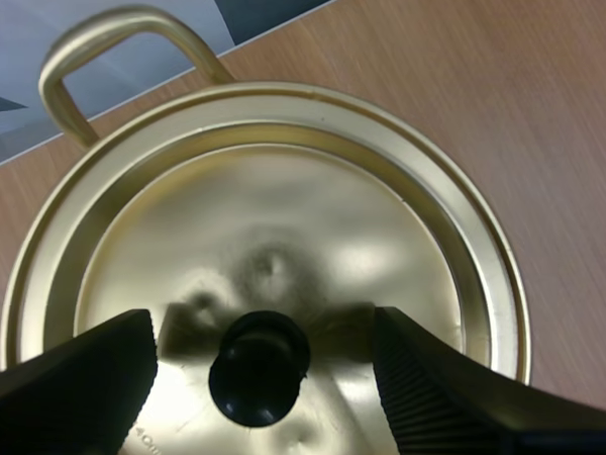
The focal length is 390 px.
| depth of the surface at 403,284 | 0.135 metres. |
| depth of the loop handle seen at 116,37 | 0.117 metres. |
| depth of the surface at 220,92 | 0.131 metres. |
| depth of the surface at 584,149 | 0.202 metres. |
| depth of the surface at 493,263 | 0.126 metres. |
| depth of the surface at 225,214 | 0.136 metres. |
